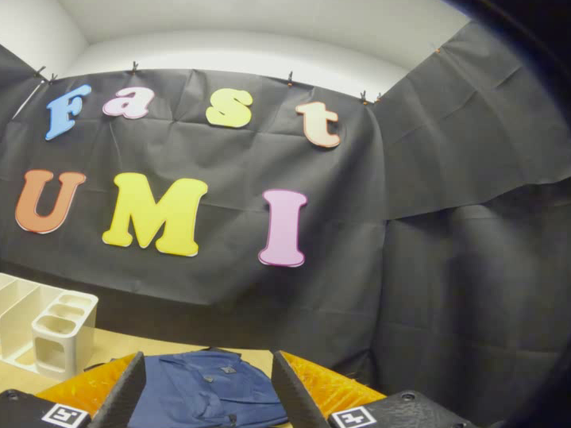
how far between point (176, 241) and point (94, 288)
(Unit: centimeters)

35.2 cm.

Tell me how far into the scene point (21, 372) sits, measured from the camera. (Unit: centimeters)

21.2 cm.

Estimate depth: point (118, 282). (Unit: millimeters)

702 mm.

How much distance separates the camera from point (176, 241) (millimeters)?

805 mm.

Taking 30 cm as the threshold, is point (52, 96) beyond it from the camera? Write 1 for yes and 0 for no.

1

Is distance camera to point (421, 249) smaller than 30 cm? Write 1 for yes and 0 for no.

0

